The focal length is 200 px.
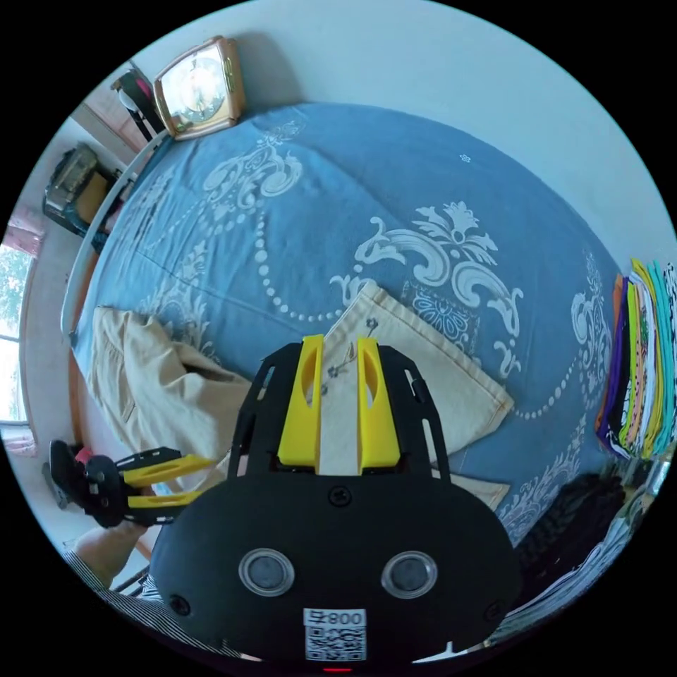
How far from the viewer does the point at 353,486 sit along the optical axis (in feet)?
0.154

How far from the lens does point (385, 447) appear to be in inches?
2.50

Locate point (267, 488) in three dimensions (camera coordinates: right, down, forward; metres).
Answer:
(-0.020, 0.041, 0.045)

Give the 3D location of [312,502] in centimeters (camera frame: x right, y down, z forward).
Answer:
(-0.7, 4.2, 4.3)

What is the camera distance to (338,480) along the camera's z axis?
0.048 m

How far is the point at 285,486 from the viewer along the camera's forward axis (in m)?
0.046

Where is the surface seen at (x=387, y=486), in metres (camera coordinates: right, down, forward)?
(0.014, 0.040, 0.047)

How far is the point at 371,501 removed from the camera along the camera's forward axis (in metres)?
0.043

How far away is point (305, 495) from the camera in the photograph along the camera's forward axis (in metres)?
0.044

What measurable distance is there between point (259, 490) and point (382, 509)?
35 millimetres

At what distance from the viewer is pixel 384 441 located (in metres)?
0.065

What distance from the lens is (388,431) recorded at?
0.068 meters

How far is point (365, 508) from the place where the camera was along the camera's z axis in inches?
1.66

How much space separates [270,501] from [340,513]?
0.019m
